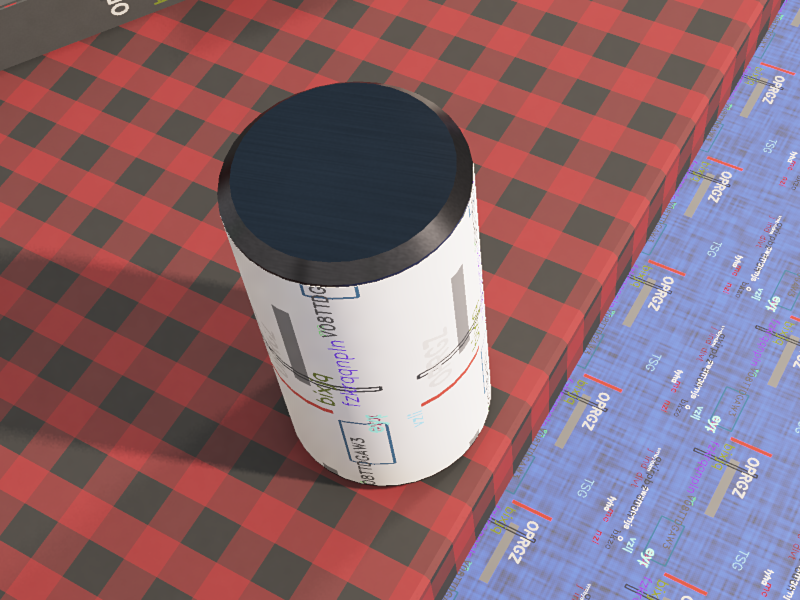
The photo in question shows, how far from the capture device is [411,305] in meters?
0.33

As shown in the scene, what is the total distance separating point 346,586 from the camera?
0.40 m

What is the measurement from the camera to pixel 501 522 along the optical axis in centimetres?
124.8

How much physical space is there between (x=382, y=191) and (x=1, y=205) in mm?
224

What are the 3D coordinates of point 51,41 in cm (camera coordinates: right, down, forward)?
(-14.2, -10.5, 53.4)

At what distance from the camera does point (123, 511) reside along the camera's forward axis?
42.1 cm

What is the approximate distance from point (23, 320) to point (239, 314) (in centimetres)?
7.8

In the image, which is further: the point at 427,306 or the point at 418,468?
the point at 418,468

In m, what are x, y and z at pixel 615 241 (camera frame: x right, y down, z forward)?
(0.076, -0.021, 0.460)

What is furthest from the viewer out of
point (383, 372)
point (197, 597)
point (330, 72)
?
point (330, 72)

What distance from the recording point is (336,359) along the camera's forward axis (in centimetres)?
34.8

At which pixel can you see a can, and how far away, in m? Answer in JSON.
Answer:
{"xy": [364, 275], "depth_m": 0.317}

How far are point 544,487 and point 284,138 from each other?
0.96 m

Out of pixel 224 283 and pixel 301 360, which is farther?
pixel 224 283

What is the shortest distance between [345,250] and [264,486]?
12.9cm

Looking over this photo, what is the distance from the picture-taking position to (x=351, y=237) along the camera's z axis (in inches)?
12.60

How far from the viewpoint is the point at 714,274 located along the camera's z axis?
137.7 cm

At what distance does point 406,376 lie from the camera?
14.11 inches
